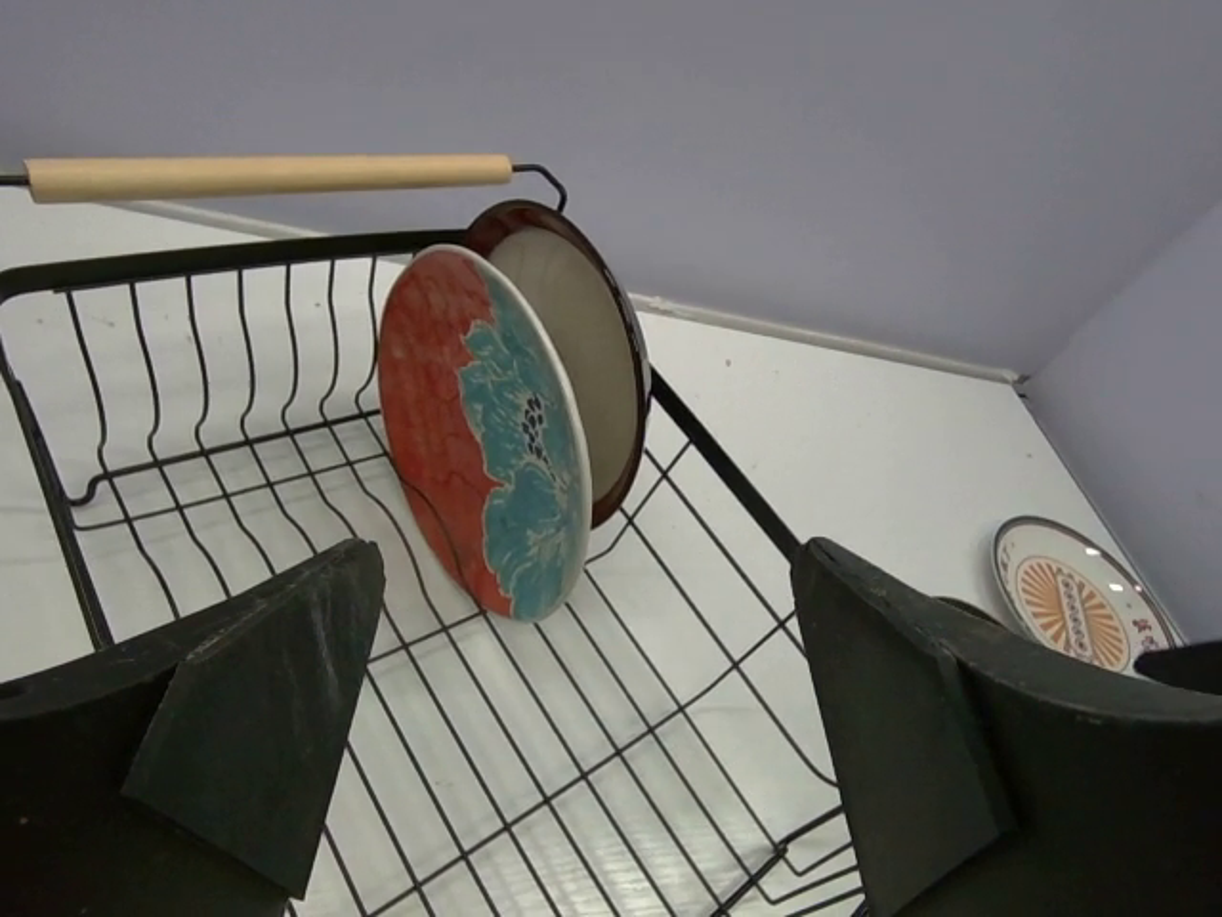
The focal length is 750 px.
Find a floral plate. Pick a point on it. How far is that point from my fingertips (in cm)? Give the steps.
Where the fingertips would meet: at (587, 550), depth ≈ 14.9 cm
Floral plate: at (482, 421), depth ≈ 42.3 cm
Ahead = object depth - fingertip depth = 42.3 - 14.9 = 27.4 cm
Right of the fingertips ≈ -7.0 cm
Down from the fingertips ≈ -4.3 cm
Straight-line distance = √(ahead² + right² + down²) = √(27.4² + (-7.0)² + (-4.3)²) = 28.6 cm
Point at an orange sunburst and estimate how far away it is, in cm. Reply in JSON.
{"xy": [1075, 619], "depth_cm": 68.5}
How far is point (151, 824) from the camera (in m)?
0.077
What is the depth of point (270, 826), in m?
0.102
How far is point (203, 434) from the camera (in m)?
0.485
